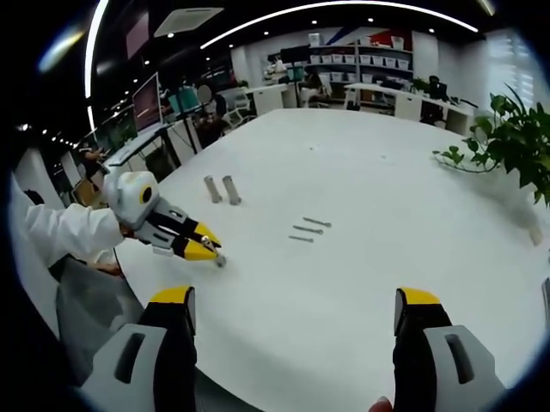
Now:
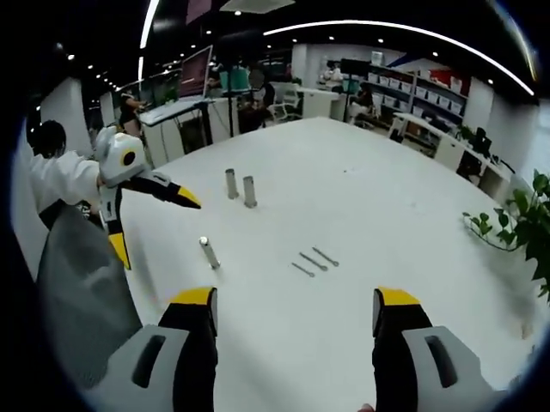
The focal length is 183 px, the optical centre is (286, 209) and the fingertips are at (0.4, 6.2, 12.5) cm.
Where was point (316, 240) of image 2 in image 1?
[304, 211]
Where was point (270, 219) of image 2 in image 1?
[257, 208]
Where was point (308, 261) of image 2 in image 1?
[304, 230]
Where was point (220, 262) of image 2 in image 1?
[226, 258]
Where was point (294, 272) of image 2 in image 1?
[294, 243]
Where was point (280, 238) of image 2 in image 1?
[272, 219]
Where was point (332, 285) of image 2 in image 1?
[331, 243]
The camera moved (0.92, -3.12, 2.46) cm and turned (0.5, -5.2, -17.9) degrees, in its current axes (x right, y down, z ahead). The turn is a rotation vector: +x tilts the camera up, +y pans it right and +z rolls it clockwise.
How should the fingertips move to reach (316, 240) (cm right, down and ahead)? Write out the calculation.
In image 1: (304, 211)
Lens distortion: small
Without the rotation = (304, 211) rotated by (-0.5, 5.2, 17.9) degrees = (319, 221)
Shift in y = 221 - 240 = -19 px
Pixels from centre = 221 - 209 = 12 px
Depth = (focal length * move down - pixels from centre * move ahead) / shift = (183 * (-3.12) - 12 * 2.46) / (-19) = (-570.96 - 29.52) / (-19) = -600.48 / (-19) = 31.6 cm
Right of the camera ≈ 5.4 cm
Down from the camera ≈ 5.4 cm
Offset = (right, down, depth) - fingertips = (5.4, 5.4, 31.6) - (0.4, 6.2, 12.5) = (5.0, -0.8, 19.1) cm
Between the fingers? no
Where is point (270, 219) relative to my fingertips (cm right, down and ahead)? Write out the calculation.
In image 1: (257, 208)
Lens distortion: small
Without the rotation = (257, 208) rotated by (-0.5, 5.2, 17.9) degrees = (275, 203)
Shift in y = 203 - 219 = -16 px
Pixels from centre = 203 - 209 = -6 px
Depth = (focal length * move down - pixels from centre * move ahead) / shift = (183 * (-3.12) - (-6) * 2.46) / (-16) = (-570.96 - (-14.76)) / (-16) = -556.2 / (-16) = 34.8 cm
Right of the camera = (x - centre x) * depth / focal length = (270 - 286) * 34.8 / 183 = -3.0 cm
Down from the camera = (y - centre y) * depth / focal length = (219 - 209) * 34.8 / 183 = 1.9 cm
Offset = (right, down, depth) - fingertips = (-3.0, 1.9, 34.8) - (0.4, 6.2, 12.5) = (-3.4, -4.3, 22.3) cm
Between the fingers? no
